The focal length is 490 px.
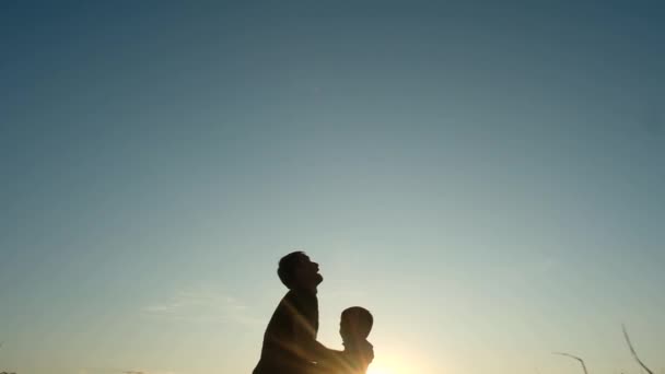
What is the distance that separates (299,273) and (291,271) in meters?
0.14

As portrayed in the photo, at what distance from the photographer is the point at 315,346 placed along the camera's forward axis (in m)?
6.44

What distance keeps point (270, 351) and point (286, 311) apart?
56 centimetres

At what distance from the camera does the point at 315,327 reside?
686 cm

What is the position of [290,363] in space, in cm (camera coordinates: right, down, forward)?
(-54, 226, 632)

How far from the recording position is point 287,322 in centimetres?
659

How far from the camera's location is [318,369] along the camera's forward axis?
632 cm

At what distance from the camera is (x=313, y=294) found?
7.04 metres

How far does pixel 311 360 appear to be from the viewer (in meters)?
6.36

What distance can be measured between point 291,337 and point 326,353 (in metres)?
0.51

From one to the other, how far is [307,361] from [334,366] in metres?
0.34

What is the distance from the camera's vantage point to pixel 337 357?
6371 mm

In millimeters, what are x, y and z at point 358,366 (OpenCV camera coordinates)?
(333, 2332, 6398)

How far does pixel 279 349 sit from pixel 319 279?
1.17 meters

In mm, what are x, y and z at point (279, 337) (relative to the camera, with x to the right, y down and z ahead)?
(-700, 1985, 6516)

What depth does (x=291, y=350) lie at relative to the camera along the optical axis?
6.41 metres

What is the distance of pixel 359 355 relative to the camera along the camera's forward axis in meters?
6.45

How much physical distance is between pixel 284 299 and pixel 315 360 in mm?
935
